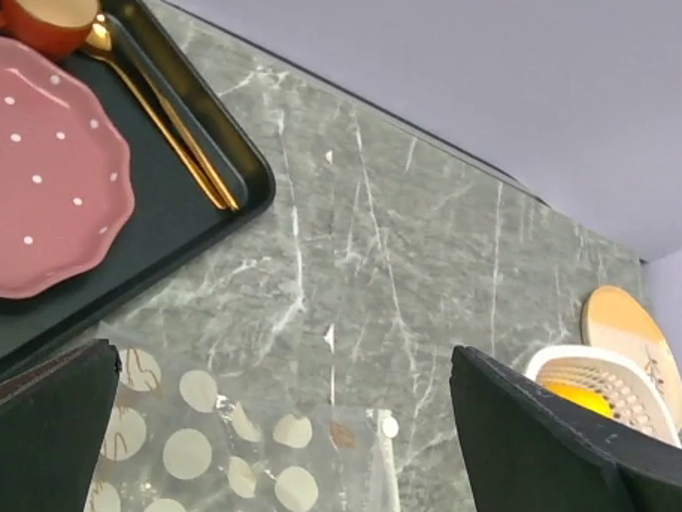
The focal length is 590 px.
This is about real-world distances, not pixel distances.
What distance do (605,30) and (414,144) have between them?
8.64 inches

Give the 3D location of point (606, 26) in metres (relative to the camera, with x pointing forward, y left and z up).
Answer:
(0.598, -0.260, 0.225)

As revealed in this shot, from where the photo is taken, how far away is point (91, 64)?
1.519 ft

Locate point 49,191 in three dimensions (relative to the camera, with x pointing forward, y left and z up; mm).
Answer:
(383, 196, 43)

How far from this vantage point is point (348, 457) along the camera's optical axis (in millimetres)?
401

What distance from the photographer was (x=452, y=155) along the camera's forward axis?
0.74 meters

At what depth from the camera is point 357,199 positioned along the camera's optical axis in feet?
1.95

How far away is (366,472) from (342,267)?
194 millimetres

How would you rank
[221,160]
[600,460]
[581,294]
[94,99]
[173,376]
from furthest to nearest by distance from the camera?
[581,294] → [221,160] → [94,99] → [173,376] → [600,460]

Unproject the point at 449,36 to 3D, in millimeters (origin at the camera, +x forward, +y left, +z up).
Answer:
(608, -109, 221)

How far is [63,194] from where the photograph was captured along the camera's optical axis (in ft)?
1.27

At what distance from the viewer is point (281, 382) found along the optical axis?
445 mm

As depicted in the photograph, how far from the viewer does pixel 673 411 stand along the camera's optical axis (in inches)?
30.78

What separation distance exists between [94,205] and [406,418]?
30.9cm

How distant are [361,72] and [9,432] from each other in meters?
0.60

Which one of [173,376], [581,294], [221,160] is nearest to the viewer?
[173,376]

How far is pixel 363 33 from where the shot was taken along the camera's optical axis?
60.2cm

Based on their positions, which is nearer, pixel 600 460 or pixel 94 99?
pixel 600 460

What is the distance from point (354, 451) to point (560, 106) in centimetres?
48.4

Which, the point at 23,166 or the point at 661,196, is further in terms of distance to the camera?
the point at 661,196

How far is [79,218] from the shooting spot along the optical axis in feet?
1.26

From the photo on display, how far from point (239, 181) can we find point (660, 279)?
75.1 centimetres

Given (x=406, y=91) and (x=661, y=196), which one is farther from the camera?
(x=661, y=196)
